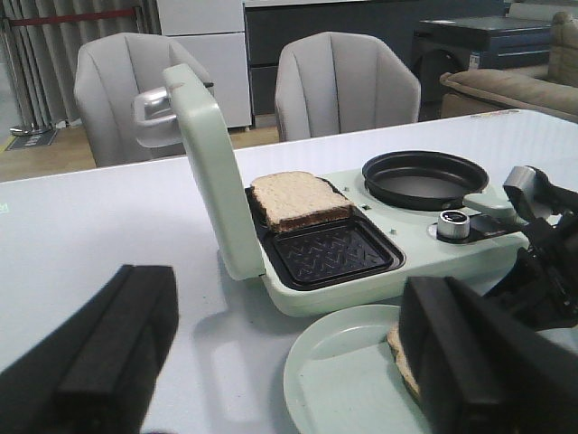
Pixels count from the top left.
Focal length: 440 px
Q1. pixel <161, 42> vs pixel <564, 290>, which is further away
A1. Pixel <161, 42> is the more distant one.

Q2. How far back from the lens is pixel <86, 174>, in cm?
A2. 85.6cm.

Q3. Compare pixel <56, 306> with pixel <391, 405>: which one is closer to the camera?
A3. Pixel <391, 405>.

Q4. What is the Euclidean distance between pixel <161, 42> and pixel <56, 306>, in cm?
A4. Best guess: 137.4cm.

